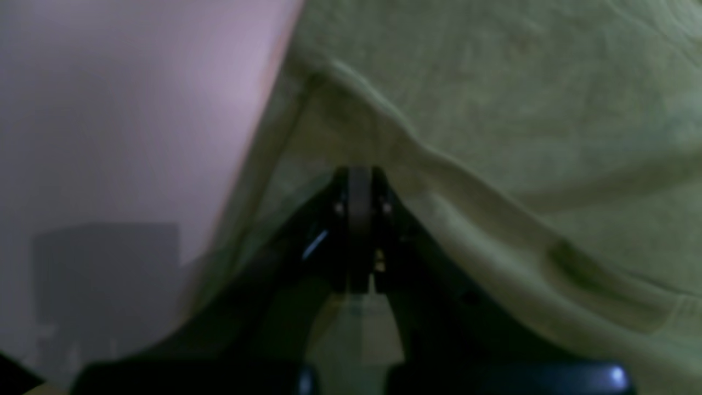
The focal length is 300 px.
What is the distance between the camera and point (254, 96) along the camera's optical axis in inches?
4.51

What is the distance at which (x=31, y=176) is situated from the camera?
0.105 m

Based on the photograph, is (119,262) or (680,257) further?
(680,257)

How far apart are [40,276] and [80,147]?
48 mm

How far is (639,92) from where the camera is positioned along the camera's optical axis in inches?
5.43

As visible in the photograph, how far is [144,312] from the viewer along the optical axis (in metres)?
0.107

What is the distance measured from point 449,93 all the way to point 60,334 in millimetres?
177

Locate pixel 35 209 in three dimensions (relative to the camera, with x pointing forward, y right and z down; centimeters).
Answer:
(10.5, -11.6, 0.3)

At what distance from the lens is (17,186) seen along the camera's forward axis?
10.4 centimetres

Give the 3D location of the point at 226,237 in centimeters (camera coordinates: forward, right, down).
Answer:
(11.2, -4.9, 1.4)

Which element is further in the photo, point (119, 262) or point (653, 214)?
point (653, 214)

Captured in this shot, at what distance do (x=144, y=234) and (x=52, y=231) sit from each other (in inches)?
1.25

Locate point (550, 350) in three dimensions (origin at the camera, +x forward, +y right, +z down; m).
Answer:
(0.050, 0.033, 0.026)

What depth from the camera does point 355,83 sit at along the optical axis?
124 mm

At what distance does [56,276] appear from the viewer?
105 mm

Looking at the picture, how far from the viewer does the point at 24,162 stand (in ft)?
0.343

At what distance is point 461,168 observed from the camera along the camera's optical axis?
5.00 inches

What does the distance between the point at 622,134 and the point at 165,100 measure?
196mm

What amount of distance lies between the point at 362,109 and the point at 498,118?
6.2 cm

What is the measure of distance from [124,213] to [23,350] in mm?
60
